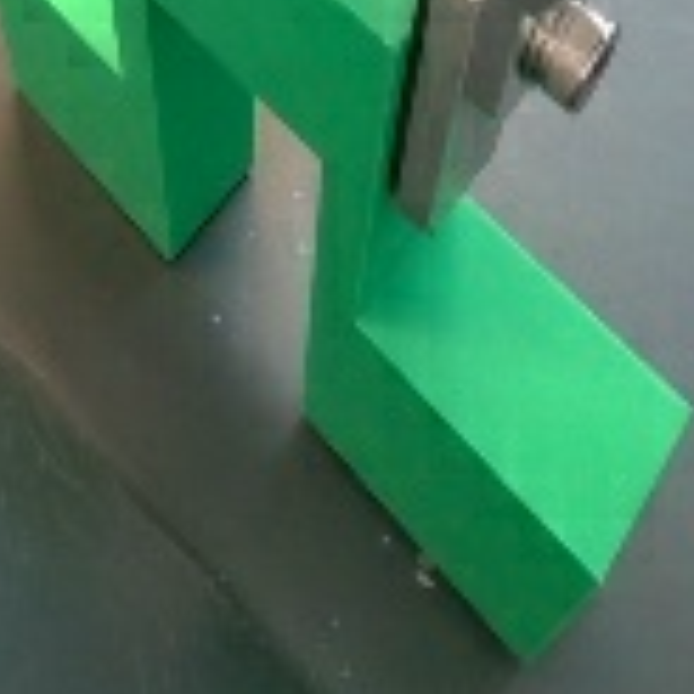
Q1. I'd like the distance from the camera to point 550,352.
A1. Somewhere near 6.5 inches.

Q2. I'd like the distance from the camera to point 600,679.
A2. Somewhere near 7.6 inches.

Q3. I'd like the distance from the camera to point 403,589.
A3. Somewhere near 7.6 inches.

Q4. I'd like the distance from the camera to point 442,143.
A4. Somewhere near 4.9 inches.

